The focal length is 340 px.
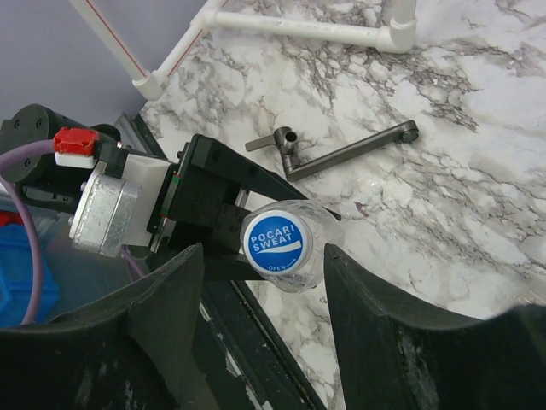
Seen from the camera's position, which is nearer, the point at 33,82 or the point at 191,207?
the point at 191,207

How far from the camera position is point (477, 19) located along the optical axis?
44.3 cm

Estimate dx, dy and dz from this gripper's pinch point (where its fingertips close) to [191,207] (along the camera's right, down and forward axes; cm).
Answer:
(-5.3, -2.0, 8.7)

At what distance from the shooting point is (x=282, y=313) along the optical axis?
1.600ft

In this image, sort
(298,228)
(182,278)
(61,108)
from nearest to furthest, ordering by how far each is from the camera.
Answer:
(182,278) < (298,228) < (61,108)

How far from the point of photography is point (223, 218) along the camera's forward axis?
26.9 cm

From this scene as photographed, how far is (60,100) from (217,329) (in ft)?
1.80

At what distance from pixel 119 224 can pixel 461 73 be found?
46.0cm

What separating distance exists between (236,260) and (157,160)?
90mm

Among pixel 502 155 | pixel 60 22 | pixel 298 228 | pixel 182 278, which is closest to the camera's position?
pixel 182 278

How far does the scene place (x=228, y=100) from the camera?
2.066 ft

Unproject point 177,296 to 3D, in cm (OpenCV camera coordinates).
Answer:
(-3.1, 2.8, 10.5)

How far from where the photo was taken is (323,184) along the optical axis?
499mm

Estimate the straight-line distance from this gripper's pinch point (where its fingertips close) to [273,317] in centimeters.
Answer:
37.3

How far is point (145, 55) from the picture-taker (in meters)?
0.70

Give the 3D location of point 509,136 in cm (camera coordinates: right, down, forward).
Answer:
(28.1, -8.5, 39.6)

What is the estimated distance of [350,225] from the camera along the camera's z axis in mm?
467

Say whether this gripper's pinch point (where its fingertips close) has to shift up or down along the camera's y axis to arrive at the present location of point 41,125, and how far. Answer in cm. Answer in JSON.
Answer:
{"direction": "up", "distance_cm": 7.4}

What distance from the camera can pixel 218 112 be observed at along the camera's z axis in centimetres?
63.6

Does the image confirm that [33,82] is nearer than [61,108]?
Yes

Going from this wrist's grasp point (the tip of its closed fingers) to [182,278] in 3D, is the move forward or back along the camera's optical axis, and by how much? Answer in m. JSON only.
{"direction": "back", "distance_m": 0.038}

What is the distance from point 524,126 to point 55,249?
937mm

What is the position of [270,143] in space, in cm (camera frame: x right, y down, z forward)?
(-0.8, -10.1, 53.2)

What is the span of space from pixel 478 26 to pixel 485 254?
0.995ft

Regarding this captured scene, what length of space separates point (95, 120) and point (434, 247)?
0.72 meters

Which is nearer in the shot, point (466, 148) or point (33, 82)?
point (466, 148)

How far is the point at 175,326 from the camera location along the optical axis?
101 millimetres
